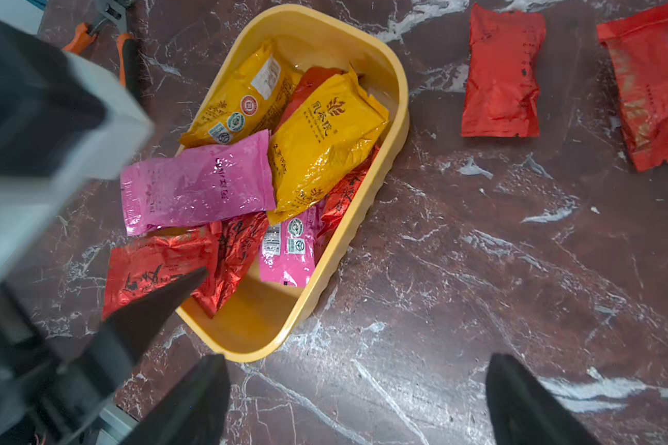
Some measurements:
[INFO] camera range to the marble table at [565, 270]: 245 millimetres
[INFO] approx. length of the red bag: 92 millimetres
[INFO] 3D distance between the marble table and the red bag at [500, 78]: 134 millimetres
